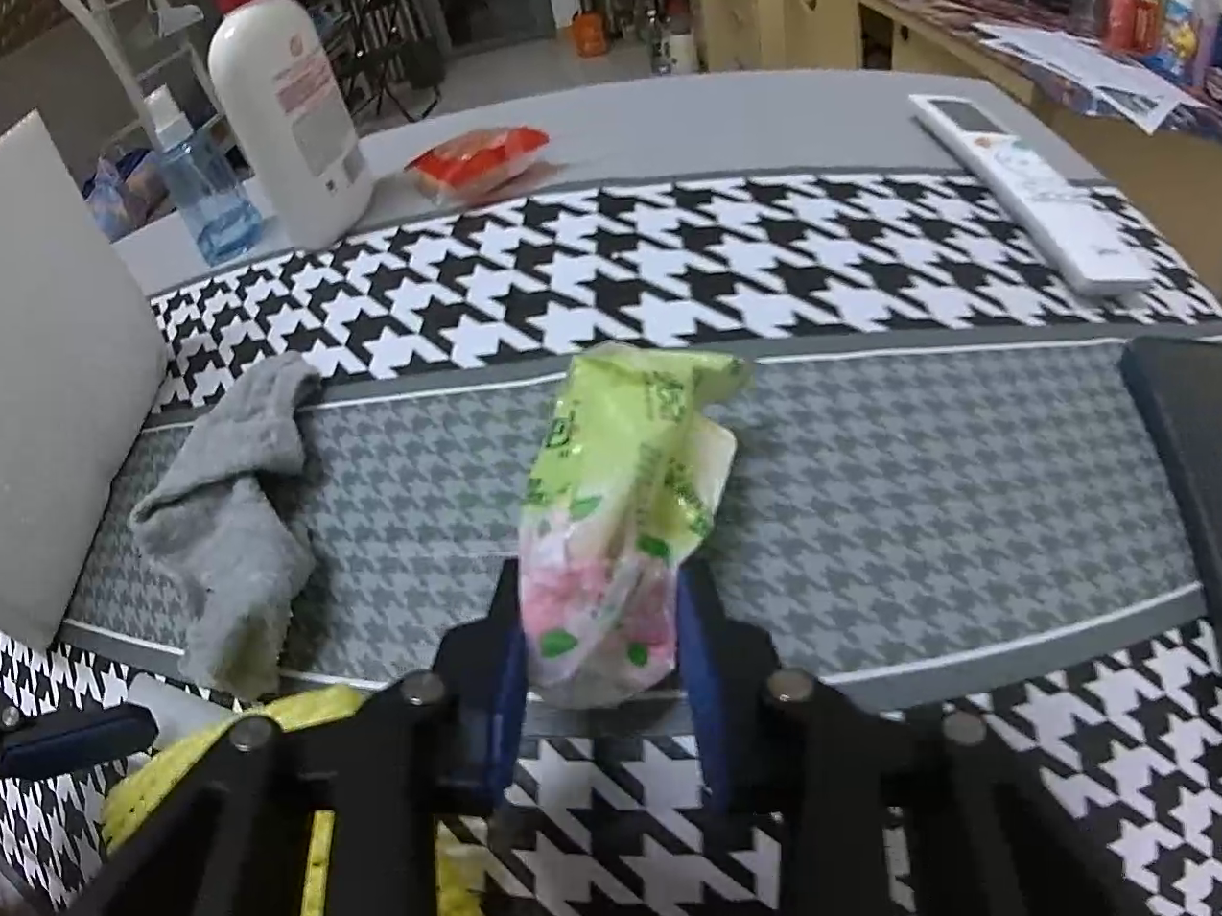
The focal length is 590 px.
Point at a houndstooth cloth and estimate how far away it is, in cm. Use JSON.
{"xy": [844, 271], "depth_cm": 21.1}
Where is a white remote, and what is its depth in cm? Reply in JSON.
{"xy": [1031, 190], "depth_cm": 20.4}
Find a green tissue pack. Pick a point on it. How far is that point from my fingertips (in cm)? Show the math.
Where the fingertips would meet: at (609, 587), depth ≈ 12.9 cm
Green tissue pack: at (628, 511), depth ≈ 10.6 cm
Ahead = object depth - fingertip depth = 10.6 - 12.9 = -2.3 cm
Right of the fingertips ≈ 0.3 cm
Down from the fingertips ≈ -2.1 cm
Straight-line distance = √(ahead² + right² + down²) = √((-2.3)² + 0.3² + (-2.1)²) = 3.1 cm
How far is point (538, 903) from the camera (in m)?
0.10
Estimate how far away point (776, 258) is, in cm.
22.1
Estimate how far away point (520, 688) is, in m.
0.09
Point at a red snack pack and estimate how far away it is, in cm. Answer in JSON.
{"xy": [480, 156], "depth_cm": 27.2}
